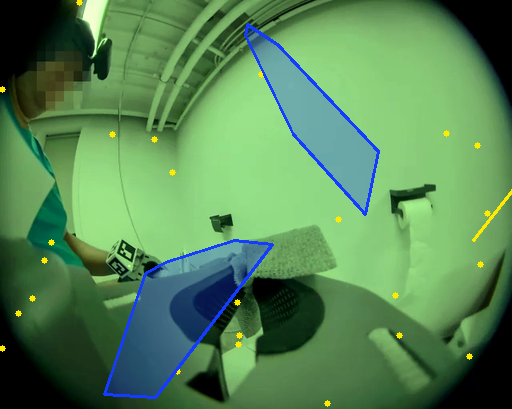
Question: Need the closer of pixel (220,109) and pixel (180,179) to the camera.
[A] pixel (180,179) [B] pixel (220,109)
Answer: [B]

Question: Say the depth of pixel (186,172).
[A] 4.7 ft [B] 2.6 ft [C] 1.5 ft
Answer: [A]

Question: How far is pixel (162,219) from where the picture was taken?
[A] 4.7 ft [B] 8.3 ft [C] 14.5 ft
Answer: [A]

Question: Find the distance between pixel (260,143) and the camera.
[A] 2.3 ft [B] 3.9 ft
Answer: [A]

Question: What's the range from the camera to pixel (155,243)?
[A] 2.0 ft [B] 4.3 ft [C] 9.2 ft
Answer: [B]

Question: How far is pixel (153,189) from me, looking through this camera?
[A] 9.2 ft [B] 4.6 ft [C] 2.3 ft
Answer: [B]

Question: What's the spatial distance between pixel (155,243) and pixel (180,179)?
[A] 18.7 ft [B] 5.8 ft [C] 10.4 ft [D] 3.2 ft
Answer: [D]

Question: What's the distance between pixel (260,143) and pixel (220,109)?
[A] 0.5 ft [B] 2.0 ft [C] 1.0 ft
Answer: [B]

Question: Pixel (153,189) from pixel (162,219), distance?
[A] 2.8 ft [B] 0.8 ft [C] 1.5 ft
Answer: [C]

